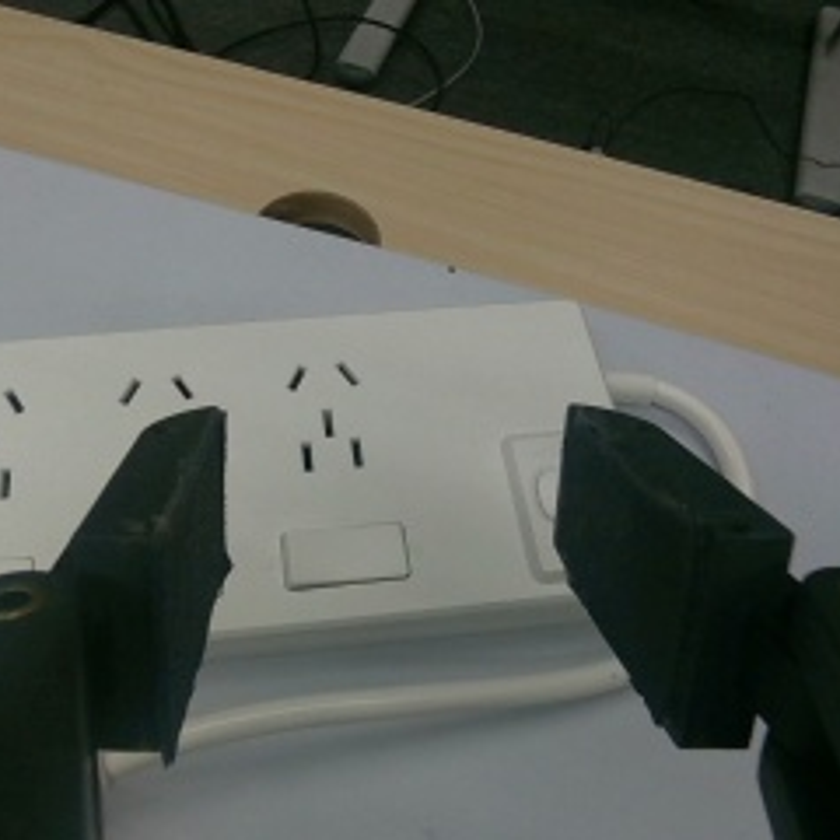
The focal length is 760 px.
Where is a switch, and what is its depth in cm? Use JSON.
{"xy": [334, 554], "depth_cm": 18.0}
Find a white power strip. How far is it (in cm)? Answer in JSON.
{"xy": [393, 411], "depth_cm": 19.9}
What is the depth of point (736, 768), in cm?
18.4
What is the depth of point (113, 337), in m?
0.209
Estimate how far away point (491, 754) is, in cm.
18.4
